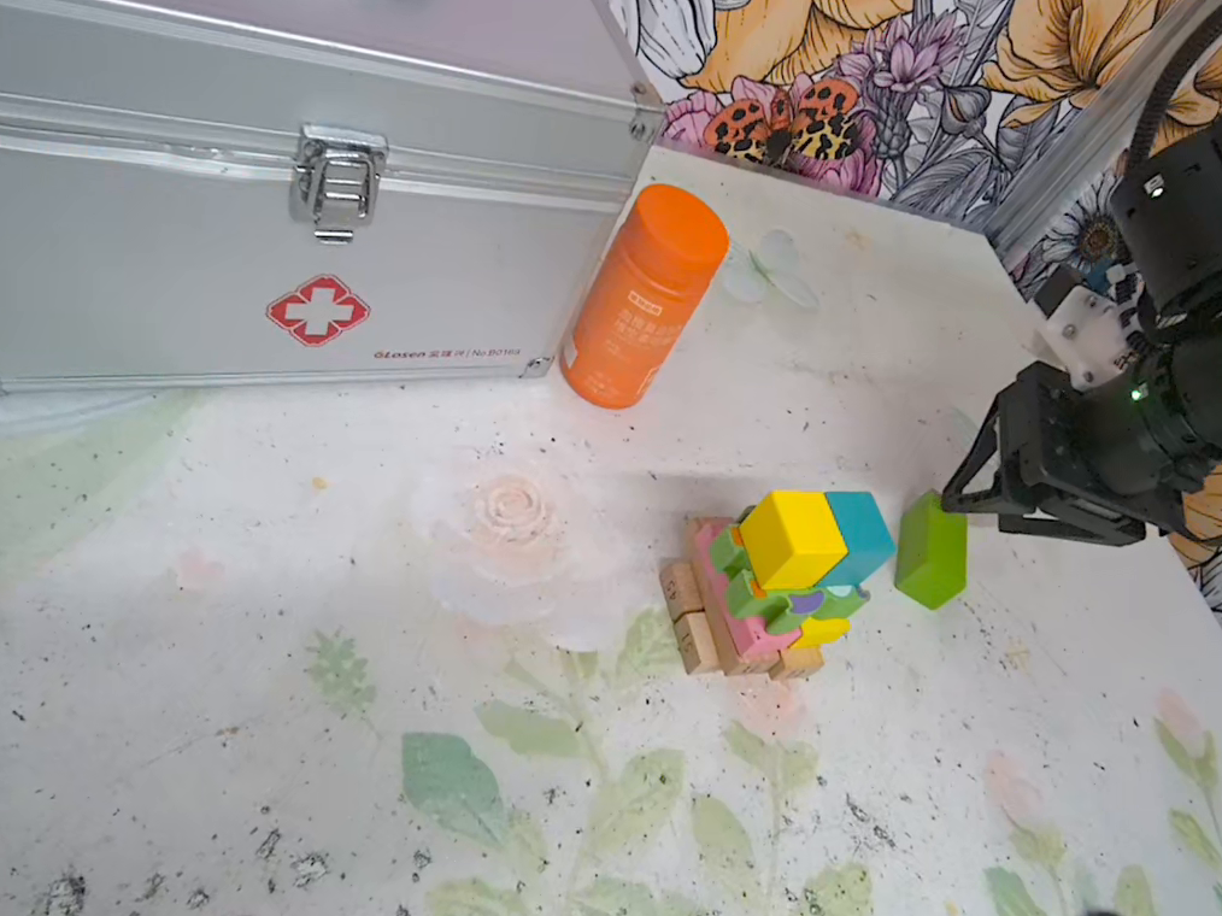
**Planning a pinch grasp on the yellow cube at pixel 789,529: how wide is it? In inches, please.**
Around 1.6 inches, I'd say.

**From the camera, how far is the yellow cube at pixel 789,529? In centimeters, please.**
It's roughly 34.2 centimeters from the lens.

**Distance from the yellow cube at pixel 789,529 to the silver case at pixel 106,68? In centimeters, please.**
27.2 centimeters or so.

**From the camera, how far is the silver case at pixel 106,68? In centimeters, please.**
That's 23.9 centimeters.

